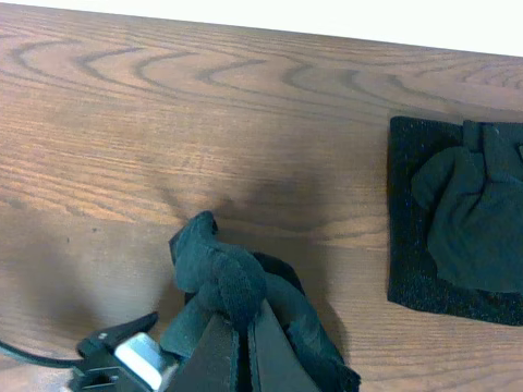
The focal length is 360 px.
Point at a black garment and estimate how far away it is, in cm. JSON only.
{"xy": [505, 188], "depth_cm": 41.7}
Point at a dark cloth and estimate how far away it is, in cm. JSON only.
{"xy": [420, 136], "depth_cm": 48.2}
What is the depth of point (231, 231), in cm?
49.4
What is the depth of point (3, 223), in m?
0.49
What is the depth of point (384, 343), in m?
0.46
